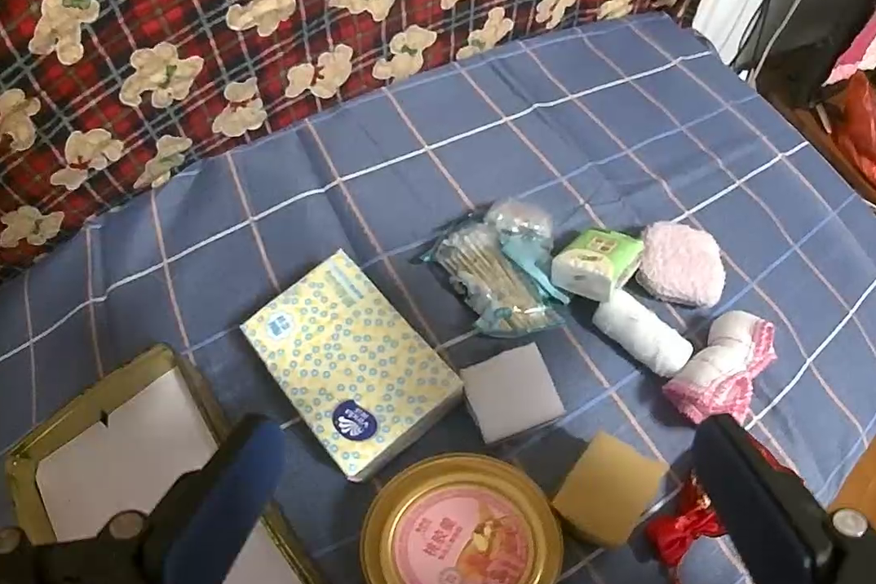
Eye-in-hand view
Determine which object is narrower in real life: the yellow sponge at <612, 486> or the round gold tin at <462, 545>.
The yellow sponge.

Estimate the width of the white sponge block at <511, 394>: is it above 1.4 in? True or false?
True.

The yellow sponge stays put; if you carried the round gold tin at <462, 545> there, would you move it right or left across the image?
Right.

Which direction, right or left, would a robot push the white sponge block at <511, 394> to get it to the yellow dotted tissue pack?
Left.

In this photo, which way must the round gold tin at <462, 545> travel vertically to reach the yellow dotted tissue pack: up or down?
Up.

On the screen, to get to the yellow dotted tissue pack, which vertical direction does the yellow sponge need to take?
Up.

